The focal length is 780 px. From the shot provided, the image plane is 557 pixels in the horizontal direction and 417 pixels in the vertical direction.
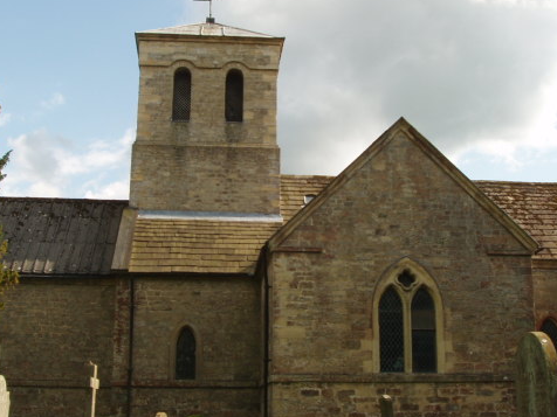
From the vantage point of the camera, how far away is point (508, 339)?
19.4 m

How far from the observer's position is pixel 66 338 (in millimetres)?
22866

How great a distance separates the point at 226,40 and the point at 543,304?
524 inches

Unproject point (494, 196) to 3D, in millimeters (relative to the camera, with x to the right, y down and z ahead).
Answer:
(7166, -389, 25944)

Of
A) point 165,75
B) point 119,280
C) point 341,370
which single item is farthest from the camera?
point 165,75

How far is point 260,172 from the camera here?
2549cm

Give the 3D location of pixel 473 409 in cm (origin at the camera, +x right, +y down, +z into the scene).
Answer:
(470, 485, 1894)

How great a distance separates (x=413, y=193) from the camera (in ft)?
65.9

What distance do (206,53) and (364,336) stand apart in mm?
12103

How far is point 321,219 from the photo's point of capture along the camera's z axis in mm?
19776

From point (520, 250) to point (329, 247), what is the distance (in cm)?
491

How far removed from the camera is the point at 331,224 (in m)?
19.7

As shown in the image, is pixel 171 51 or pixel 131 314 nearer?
pixel 131 314

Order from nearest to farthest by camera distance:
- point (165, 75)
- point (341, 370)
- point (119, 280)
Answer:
point (341, 370)
point (119, 280)
point (165, 75)

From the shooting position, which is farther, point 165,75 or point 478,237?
point 165,75

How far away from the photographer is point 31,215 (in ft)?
84.4

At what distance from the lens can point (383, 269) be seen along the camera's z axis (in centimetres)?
1960

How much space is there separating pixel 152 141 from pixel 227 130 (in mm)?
2479

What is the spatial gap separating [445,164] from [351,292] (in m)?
4.21

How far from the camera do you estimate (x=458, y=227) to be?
788 inches

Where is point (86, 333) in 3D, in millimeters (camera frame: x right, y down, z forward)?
(-5597, 3640, 22935)

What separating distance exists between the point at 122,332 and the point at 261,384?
424 cm

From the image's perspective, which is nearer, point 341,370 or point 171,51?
point 341,370
